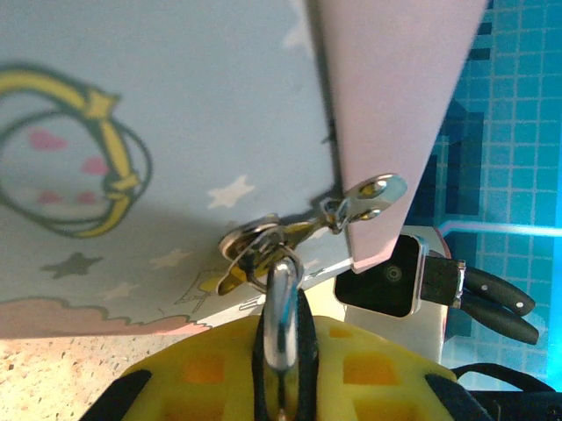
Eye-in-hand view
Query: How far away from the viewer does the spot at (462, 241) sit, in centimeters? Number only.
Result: 58.1
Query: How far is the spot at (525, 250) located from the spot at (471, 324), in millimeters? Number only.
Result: 150
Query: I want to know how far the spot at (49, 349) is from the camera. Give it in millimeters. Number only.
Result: 141
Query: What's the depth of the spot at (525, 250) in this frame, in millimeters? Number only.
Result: 555
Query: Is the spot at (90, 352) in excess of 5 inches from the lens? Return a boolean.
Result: true
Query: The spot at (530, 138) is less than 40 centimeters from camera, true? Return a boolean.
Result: false
